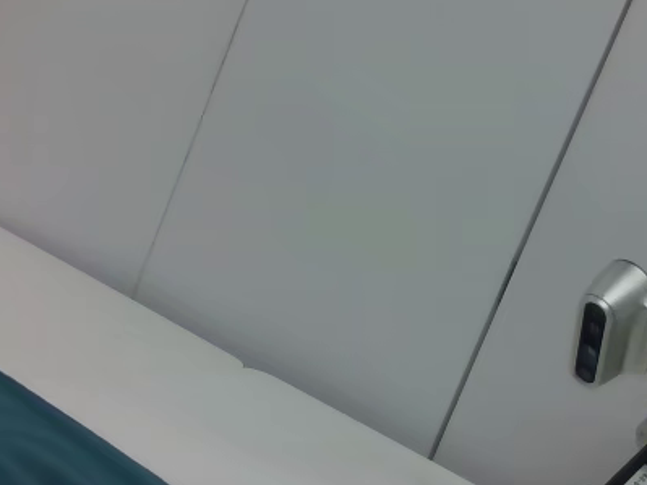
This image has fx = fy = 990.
In this image, the depth of the point at x=115, y=200 is roughly 1.111 m.
Measured from the camera, the point at x=12, y=459 is 0.532 m away.
From the lens, the pale panelled wall near x=325, y=99 is about 1.016 m away.
Measured from the camera, the point at x=88, y=52 is 1.124 m away.
Comparing the point at x=522, y=107 and the point at x=182, y=416, the more distant object is the point at x=522, y=107.
The distance from the camera to the point at x=331, y=377 is 0.994 m.
The segment joining the pale panelled wall near x=325, y=99 and the point at x=88, y=52 has a length of 0.298 m.
From the viewpoint of this photo, the point at x=269, y=111 is 1.040 m away.
